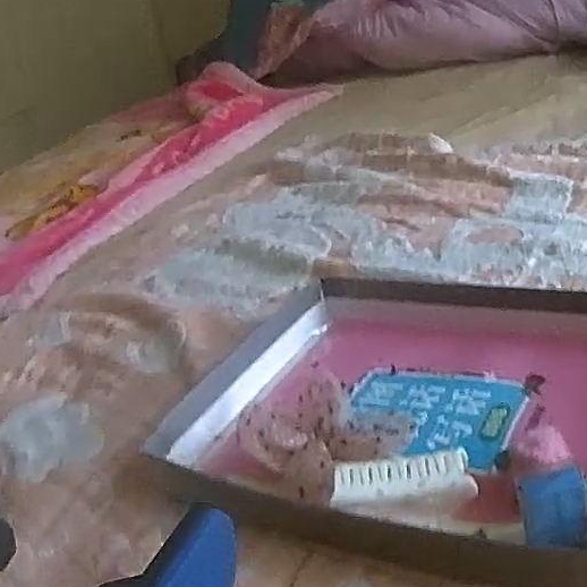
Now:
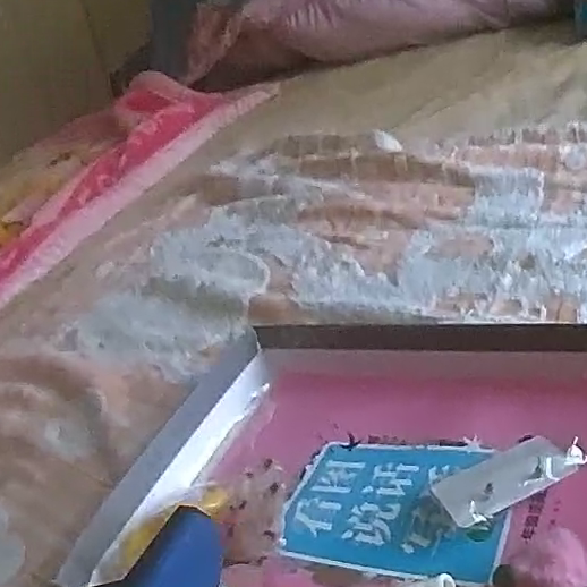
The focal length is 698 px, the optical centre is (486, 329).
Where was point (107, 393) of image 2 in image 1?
[186, 324]
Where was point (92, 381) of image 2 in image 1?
[172, 314]
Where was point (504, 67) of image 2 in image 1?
[550, 88]
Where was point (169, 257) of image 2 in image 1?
[241, 224]
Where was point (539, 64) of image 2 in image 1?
[582, 88]
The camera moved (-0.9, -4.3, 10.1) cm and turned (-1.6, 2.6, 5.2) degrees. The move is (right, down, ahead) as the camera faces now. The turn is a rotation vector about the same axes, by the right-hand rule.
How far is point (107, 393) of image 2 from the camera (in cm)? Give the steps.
Match in image 1: (186, 324)
Lens distortion: too large to triangulate
Depth by eye ≈ 45.5 cm
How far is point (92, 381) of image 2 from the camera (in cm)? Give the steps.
Match in image 1: (172, 314)
Lens distortion: too large to triangulate
Depth by eye ≈ 47.3 cm
